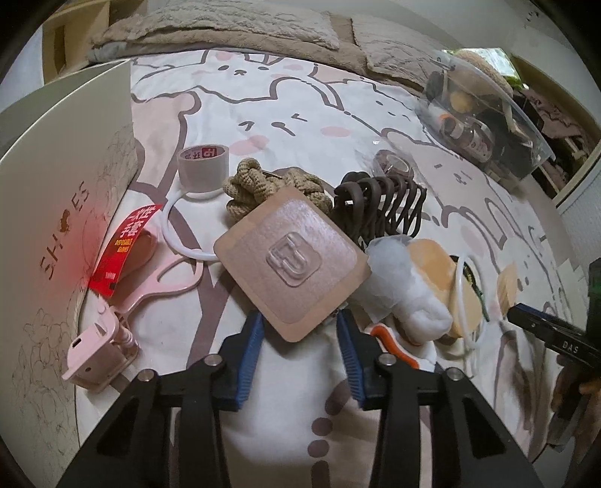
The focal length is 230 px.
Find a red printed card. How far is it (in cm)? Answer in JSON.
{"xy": [103, 282], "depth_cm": 9.9}
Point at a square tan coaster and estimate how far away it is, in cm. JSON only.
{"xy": [295, 265], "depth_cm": 11.9}
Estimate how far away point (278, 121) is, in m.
0.260
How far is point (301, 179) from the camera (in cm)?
15.8
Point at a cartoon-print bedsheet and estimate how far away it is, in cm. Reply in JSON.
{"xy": [284, 112], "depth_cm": 27.8}
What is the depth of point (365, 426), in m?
0.112
